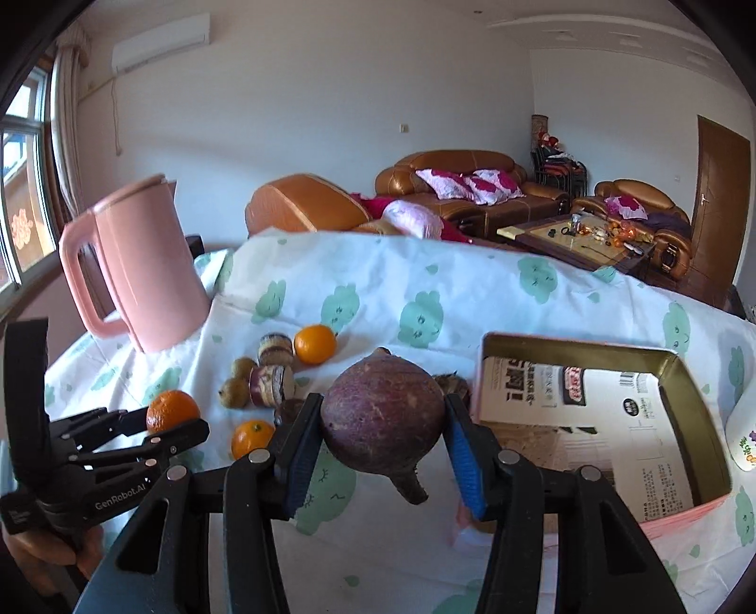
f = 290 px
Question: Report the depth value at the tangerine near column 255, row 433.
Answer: 16 cm

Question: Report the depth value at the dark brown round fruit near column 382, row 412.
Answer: 9 cm

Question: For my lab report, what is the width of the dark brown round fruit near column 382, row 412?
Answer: 4 cm

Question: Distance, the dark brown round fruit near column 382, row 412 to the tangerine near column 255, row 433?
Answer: 11 cm

